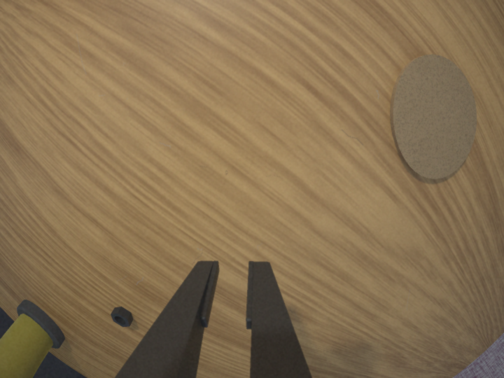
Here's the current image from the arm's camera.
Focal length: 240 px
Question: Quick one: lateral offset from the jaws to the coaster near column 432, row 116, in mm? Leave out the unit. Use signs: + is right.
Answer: 128

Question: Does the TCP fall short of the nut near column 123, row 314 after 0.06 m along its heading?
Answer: no

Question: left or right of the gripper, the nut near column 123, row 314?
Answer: left

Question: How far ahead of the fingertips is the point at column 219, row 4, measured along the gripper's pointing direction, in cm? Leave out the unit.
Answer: 5.7

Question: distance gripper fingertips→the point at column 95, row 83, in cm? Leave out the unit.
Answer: 14.1

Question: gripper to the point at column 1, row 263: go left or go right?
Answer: left

